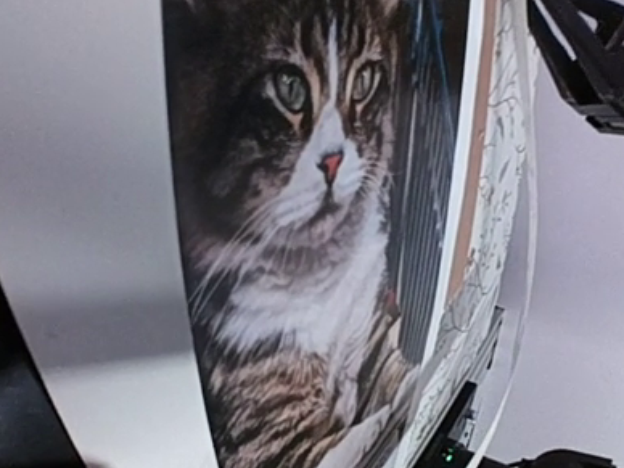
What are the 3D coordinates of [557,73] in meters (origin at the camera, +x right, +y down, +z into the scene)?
(0.135, -0.089, 0.273)

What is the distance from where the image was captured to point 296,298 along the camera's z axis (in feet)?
0.470

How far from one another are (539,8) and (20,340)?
0.970 feet

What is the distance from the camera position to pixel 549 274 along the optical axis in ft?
1.701

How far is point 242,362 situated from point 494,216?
300 mm

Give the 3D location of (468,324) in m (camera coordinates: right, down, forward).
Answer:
(0.112, 0.064, 0.377)

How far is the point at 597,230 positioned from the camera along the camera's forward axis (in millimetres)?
476

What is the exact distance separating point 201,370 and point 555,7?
217 millimetres

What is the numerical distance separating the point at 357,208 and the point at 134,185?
0.087 meters

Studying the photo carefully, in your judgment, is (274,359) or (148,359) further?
(274,359)

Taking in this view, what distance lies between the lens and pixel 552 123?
452 mm

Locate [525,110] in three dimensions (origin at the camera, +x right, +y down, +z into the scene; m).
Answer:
(0.159, -0.093, 0.383)

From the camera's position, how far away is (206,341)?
11.3 cm

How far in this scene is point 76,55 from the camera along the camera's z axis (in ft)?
0.224

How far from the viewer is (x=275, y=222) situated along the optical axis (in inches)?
4.92

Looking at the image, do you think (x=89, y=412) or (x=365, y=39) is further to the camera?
(x=365, y=39)

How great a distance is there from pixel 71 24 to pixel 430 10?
137mm

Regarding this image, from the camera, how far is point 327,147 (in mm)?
136

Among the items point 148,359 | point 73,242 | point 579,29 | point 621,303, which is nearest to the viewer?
point 73,242

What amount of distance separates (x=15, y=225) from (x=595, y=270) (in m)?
0.536

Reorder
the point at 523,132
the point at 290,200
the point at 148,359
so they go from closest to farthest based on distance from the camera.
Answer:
the point at 148,359 → the point at 290,200 → the point at 523,132

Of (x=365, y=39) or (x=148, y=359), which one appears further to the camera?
(x=365, y=39)

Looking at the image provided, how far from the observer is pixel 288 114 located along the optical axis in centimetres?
11.8
